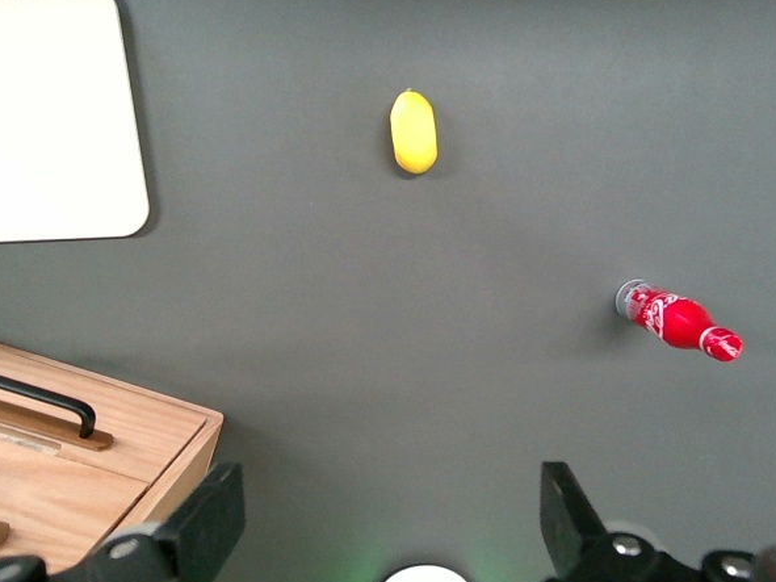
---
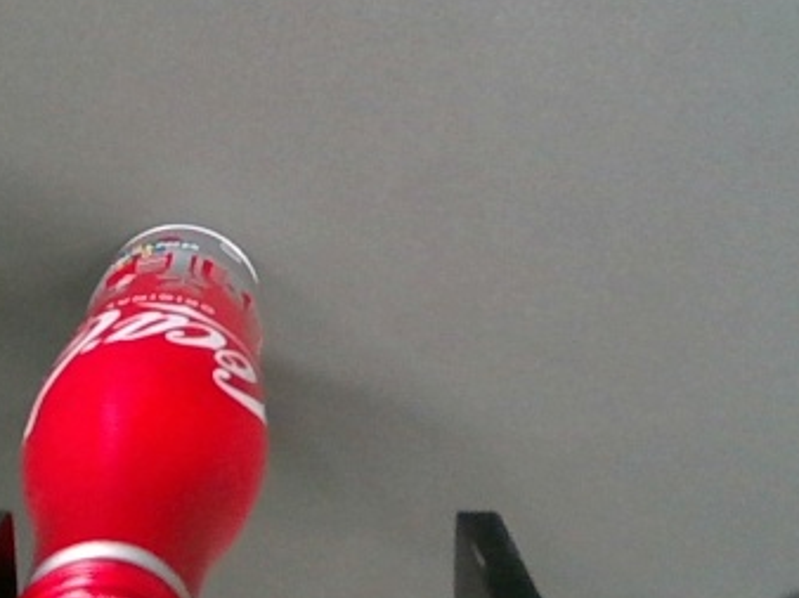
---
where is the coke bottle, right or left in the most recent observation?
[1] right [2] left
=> 2
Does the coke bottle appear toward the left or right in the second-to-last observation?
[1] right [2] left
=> 1
